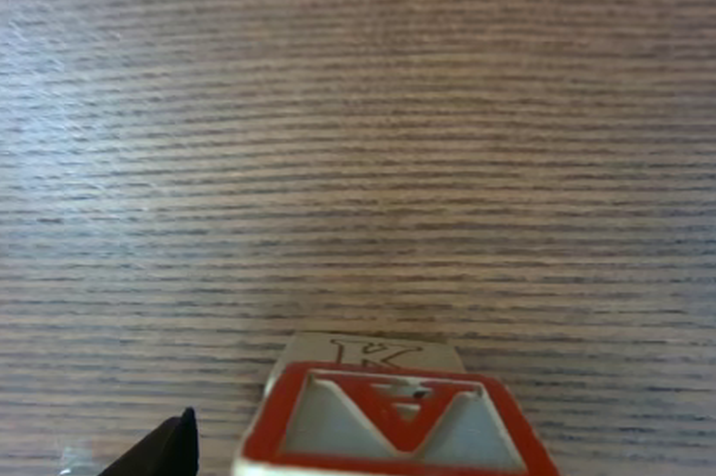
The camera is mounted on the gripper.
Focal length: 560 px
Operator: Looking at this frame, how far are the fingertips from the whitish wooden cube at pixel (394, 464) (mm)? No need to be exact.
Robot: roughly 44mm
